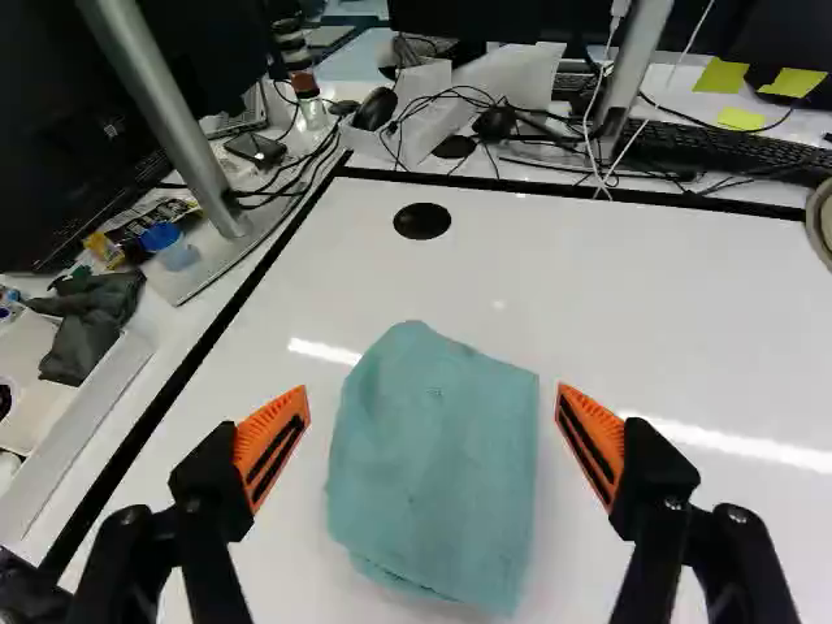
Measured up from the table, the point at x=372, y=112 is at 2.3 inches.
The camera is 11.5 inches above the table.
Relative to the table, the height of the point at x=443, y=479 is 1.1 inches.
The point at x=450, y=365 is 1.3 inches above the table.
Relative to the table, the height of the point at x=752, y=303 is 0.0 inches.
